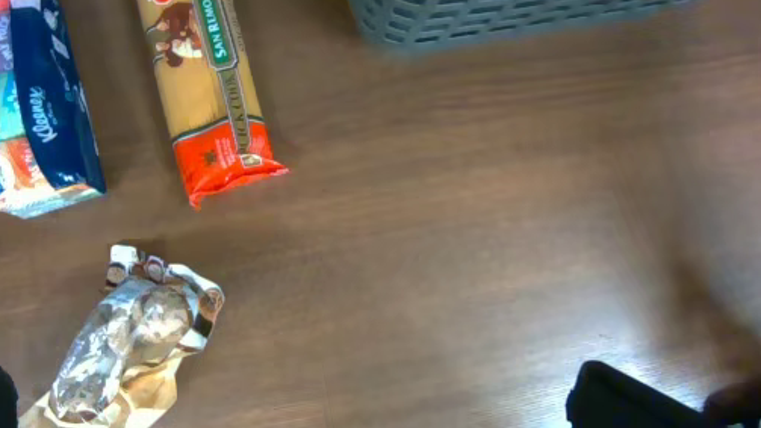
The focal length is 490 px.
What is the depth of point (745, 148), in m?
0.485
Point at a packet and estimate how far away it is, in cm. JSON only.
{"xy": [192, 32], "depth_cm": 42.8}
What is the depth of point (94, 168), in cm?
41.4
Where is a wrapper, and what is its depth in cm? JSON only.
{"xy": [149, 324], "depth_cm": 37.0}
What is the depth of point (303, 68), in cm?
46.4
